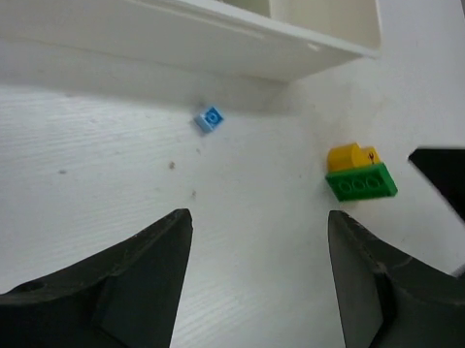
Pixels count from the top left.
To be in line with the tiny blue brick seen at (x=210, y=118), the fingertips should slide 4.5 centimetres to the left.
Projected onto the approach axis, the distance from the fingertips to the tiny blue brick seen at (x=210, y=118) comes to 13.1 centimetres.
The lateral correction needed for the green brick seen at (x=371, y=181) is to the right.
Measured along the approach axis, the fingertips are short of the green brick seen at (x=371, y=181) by 12.8 centimetres.
